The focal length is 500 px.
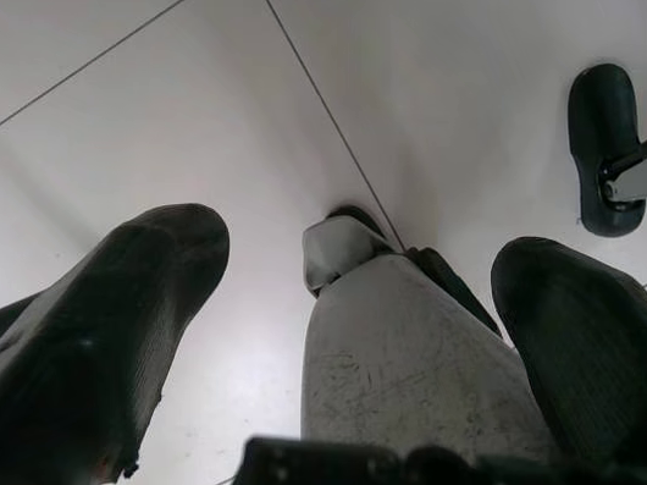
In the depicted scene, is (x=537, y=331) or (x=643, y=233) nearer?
(x=537, y=331)

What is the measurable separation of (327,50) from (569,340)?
520 mm

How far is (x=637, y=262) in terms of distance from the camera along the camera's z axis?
1.880 ft

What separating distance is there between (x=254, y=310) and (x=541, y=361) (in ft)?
1.757

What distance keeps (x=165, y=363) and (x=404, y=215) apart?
51.2 cm

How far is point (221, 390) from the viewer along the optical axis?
24.85 inches

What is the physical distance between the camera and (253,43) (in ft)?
1.786

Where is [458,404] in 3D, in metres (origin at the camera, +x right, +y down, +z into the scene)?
(0.029, 0.035, 0.108)

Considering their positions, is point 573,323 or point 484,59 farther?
point 484,59

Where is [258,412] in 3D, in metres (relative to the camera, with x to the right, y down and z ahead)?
(-0.083, 0.215, 0.631)

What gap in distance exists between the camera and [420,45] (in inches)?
21.23

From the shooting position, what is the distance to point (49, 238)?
0.603 meters

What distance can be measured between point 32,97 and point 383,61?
1.346 feet

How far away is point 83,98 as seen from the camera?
1.863 feet

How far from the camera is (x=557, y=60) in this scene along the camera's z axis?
1.765ft

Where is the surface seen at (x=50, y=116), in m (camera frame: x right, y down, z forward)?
(-0.320, -0.148, 0.576)

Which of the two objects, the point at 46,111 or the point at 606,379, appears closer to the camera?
the point at 606,379

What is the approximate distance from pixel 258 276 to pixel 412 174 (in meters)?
0.218

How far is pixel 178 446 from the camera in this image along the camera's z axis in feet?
2.141

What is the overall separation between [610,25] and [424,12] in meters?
0.204

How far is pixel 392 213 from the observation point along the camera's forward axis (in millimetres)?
576
